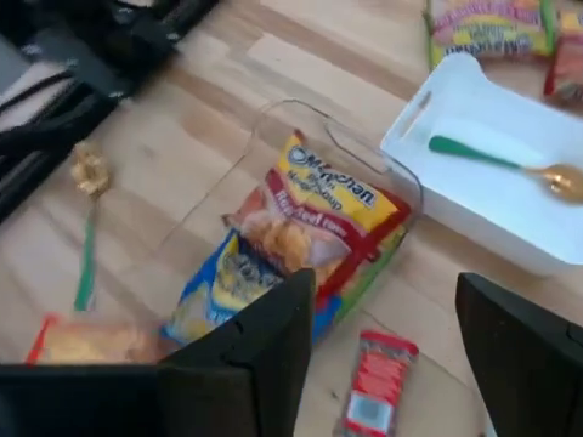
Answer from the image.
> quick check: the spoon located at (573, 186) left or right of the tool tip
right
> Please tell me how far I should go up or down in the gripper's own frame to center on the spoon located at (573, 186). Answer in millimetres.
46 down
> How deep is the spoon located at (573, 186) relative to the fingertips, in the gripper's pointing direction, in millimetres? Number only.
266
